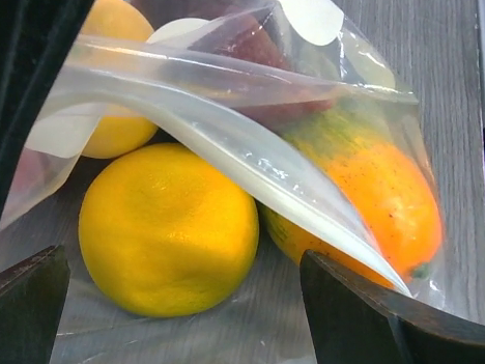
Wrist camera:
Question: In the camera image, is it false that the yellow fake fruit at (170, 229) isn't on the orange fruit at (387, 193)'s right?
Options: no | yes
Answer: no

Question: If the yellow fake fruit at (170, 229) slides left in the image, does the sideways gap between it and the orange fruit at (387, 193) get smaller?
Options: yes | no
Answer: no

